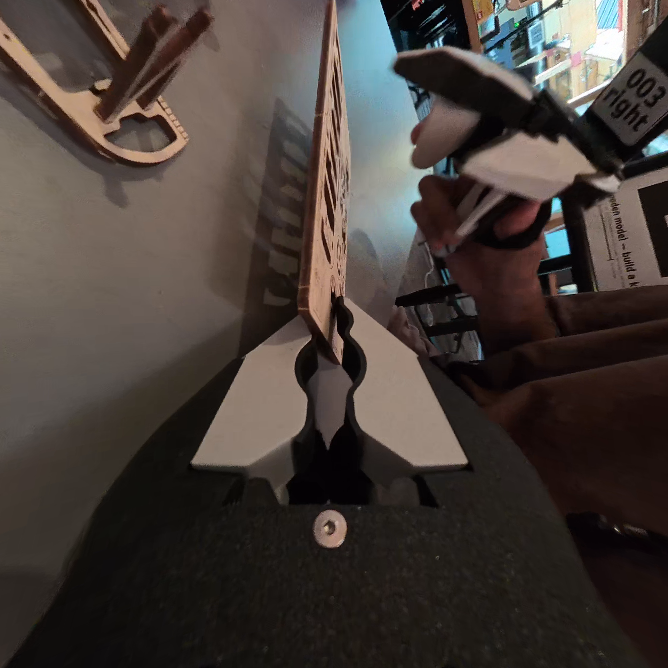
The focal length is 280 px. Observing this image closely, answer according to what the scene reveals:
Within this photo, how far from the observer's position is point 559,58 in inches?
164.45

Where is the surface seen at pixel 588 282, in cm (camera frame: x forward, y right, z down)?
(43.7, 39.6, -8.0)

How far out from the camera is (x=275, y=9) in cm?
18.0

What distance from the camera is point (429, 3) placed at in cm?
174.0

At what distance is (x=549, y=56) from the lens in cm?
415.9

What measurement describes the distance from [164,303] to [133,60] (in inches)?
2.52

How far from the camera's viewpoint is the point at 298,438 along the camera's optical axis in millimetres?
70

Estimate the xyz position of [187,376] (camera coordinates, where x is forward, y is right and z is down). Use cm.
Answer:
(9.9, -5.2, 1.5)

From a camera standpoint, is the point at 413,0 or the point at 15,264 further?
the point at 413,0

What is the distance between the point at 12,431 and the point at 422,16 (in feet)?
9.05

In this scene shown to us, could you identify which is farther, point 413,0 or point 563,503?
point 413,0

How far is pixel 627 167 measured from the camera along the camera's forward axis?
1.459 ft

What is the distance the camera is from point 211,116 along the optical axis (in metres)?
0.13

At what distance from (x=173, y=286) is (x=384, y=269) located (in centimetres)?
19.2

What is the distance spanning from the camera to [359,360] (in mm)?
98

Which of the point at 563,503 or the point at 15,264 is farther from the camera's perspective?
the point at 563,503

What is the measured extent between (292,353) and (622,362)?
292mm

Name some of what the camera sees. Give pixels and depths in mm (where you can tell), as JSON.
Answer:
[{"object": "grey table", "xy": [108, 289], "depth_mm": 84}, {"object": "thin laser-cut wooden sheet", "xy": [327, 180]}]
